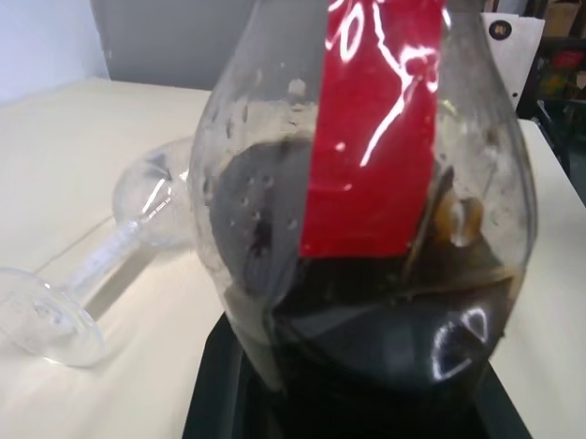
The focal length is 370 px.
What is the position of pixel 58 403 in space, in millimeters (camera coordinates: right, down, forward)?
(-120, 94, 185)

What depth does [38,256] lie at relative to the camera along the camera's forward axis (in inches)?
10.99

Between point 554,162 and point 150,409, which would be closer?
point 150,409

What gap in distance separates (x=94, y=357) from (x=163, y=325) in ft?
0.132

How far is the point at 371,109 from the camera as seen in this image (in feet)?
0.253

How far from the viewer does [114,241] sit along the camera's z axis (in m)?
0.232

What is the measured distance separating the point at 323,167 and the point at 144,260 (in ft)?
0.761

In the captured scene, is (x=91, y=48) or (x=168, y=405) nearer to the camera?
(x=168, y=405)

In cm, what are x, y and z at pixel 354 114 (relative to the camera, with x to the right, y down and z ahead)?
(1.3, -2.2, 7.7)

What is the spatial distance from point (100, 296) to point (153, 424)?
0.337 feet

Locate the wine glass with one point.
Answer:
(104, 263)

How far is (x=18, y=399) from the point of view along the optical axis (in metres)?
0.187

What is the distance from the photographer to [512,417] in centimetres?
6.2

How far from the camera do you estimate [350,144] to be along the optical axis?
76 mm

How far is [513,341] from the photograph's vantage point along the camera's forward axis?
210 millimetres

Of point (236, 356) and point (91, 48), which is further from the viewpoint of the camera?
point (91, 48)

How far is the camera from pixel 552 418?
17.4cm

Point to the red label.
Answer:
[370, 138]
